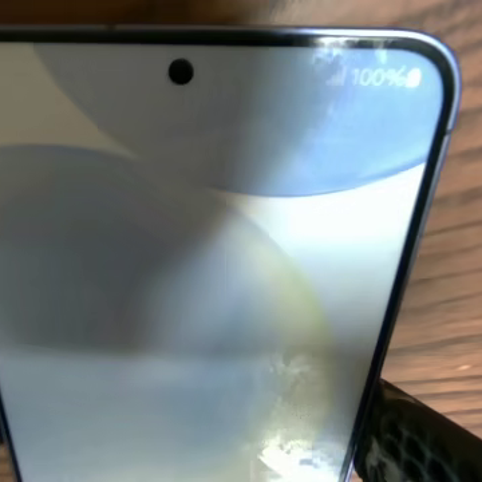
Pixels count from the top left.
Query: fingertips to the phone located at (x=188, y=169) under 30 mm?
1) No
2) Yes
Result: 1) No
